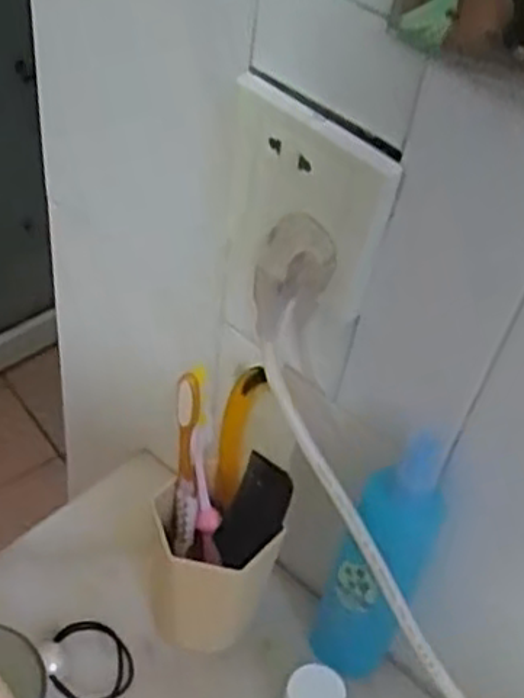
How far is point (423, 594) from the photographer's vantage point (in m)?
0.496

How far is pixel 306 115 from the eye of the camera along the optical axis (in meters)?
0.409

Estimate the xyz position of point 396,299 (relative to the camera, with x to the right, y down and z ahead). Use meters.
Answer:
(0.061, -0.021, 0.435)

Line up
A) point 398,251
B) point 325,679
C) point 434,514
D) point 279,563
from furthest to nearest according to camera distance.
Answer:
1. point 279,563
2. point 325,679
3. point 434,514
4. point 398,251

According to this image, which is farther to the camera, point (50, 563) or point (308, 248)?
point (50, 563)

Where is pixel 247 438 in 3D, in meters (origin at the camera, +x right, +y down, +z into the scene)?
(-0.008, 0.049, 0.502)

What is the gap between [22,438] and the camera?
1596 mm

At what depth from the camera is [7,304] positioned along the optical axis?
5.598 feet

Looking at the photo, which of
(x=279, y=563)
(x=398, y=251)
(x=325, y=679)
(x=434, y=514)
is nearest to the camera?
(x=398, y=251)

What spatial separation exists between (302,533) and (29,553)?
18.2 cm

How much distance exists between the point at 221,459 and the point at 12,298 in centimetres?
126.2

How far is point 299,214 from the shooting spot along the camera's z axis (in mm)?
437

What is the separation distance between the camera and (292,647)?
579 millimetres

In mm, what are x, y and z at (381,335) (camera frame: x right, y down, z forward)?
(56, -5, 451)

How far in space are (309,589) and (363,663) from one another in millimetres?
56

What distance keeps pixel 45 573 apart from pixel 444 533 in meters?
0.265

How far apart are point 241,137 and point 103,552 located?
0.305 m

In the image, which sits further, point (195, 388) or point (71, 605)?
point (71, 605)

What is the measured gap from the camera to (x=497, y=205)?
1.250 feet

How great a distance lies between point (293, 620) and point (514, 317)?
0.906 ft

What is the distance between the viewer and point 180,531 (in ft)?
1.759

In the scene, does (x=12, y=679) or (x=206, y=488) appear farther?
(x=206, y=488)

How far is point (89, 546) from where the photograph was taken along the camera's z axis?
61.0 cm
